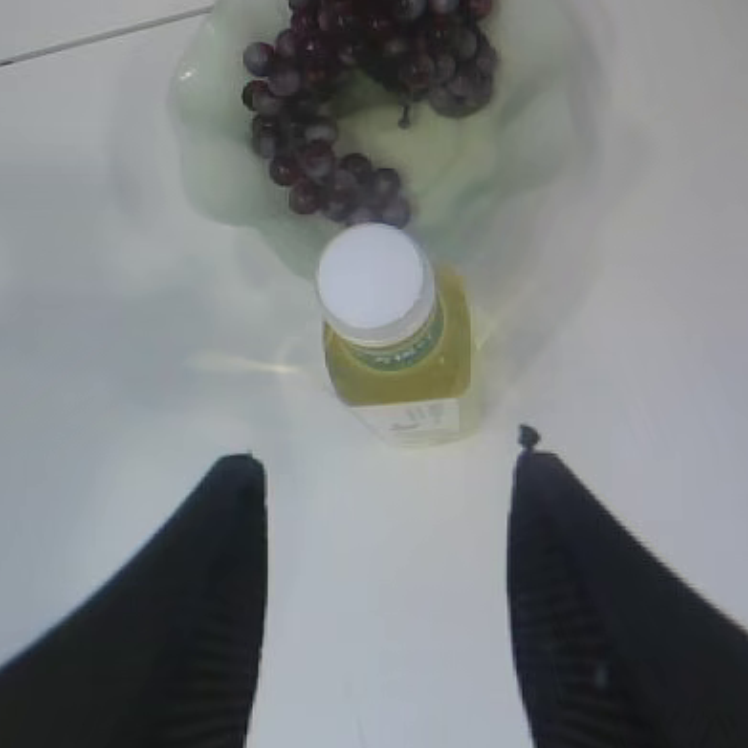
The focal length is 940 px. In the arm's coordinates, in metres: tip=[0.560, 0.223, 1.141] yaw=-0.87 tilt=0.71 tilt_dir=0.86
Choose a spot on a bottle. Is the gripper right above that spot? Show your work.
Bottle: at (398, 343)
Where the gripper would land: (476, 579)
Gap right in the image ≈ -0.019 m
Gap up in the image ≈ 0.075 m
Image right, in the arm's axes = (cos(yaw), sin(yaw)) = (cos(-0.87), sin(-0.87)) = (0.645, -0.764)
Image up, in the arm's axes = (-sin(yaw), cos(yaw)) = (0.764, 0.645)
Move = gap right * image right + gap up * image up = -0.019 * (0.645, -0.764) + 0.075 * (0.764, 0.645) = (0.045, 0.063) m
Goal = tip + move = (0.560, 0.223) + (0.045, 0.063) = (0.605, 0.286) m
Distance to move = sqrt(0.045^2 + 0.063^2) = 0.077 m
Lined up (within 0.02 m)? 0.077 >= 0.02, so no
